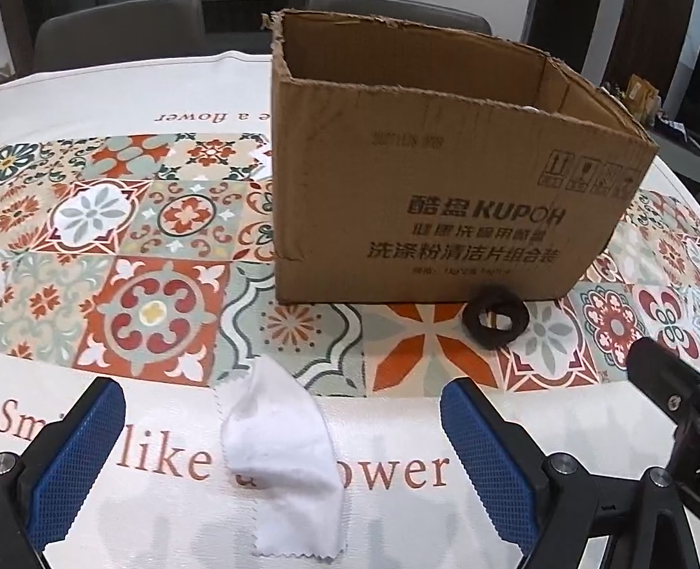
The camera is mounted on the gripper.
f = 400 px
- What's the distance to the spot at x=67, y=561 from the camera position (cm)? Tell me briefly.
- 13.0 centimeters or so.
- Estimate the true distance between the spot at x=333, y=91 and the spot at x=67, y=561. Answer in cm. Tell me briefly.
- Best guess: 26.6 centimeters.
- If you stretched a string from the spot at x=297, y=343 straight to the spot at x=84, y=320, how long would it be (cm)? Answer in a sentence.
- It comes to 14.8 centimeters.
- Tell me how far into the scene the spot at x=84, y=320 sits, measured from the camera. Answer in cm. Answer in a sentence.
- The camera is 22.6 centimeters from the spot at x=84, y=320.
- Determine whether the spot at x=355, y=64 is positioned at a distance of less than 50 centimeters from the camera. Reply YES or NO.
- YES.
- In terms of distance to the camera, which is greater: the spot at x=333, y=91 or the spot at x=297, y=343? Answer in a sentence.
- I think the spot at x=297, y=343.
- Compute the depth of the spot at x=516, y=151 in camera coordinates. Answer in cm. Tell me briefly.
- Roughly 17.8 centimeters from the viewpoint.
